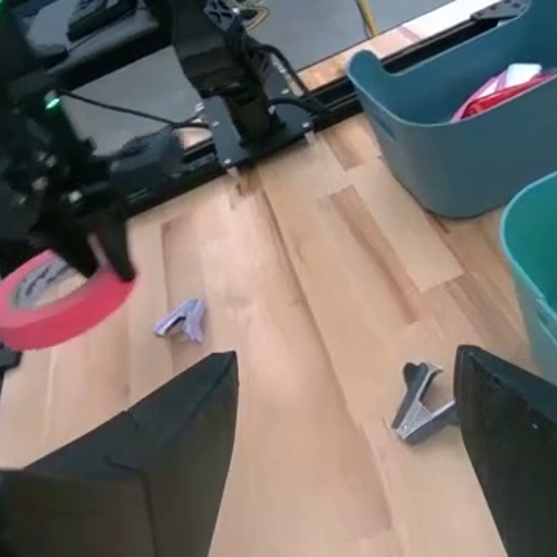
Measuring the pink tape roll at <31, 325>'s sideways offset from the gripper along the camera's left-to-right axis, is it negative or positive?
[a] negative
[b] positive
[a]
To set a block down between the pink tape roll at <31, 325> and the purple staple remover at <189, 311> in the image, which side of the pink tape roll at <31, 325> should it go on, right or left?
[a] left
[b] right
[b]
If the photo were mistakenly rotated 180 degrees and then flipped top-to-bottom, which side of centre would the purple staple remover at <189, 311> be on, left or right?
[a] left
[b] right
[b]
